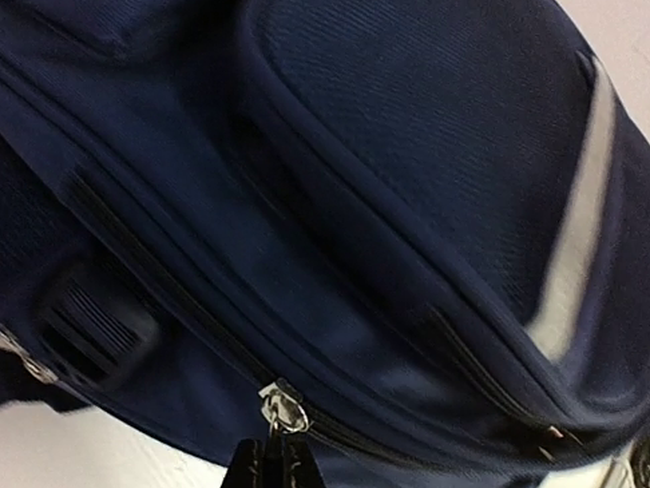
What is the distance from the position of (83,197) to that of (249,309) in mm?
47

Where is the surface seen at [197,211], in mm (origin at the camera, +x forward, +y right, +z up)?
(96, -28, 7)

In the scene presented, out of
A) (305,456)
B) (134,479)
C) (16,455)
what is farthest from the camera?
(134,479)

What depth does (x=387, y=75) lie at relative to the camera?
0.328 ft

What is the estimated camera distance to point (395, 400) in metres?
0.10

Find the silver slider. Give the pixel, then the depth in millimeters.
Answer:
[289,407], 96 millimeters

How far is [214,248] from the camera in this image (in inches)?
3.77

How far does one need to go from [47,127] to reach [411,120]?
0.279 feet

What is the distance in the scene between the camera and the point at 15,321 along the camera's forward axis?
0.379 feet

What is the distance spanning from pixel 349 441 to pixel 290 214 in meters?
0.06

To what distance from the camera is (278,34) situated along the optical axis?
9.0cm

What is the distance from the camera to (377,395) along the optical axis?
0.10 meters

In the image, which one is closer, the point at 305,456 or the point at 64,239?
the point at 305,456

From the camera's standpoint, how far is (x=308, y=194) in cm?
9.3

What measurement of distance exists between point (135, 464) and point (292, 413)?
0.378ft

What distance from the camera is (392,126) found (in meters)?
0.10

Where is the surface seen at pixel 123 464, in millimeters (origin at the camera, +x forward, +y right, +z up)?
(163, -82, -94)

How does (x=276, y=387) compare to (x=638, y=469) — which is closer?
(x=276, y=387)
